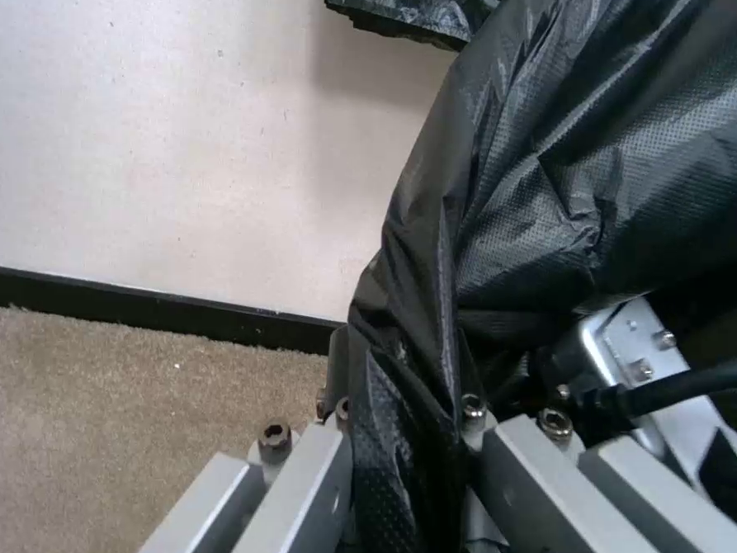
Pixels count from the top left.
**Question:** How far does the point at [155, 421] lie from the point of view of this shot?
A. 27cm B. 52cm
**Answer:** B

**Question:** Estimate depth: the point at [89, 515].
A. 106cm B. 43cm C. 165cm D. 68cm
**Answer:** B

**Question:** What is the distance between the camera and the trash bag near [558, 149]?
A. 34cm B. 8cm C. 13cm D. 21cm
**Answer:** C

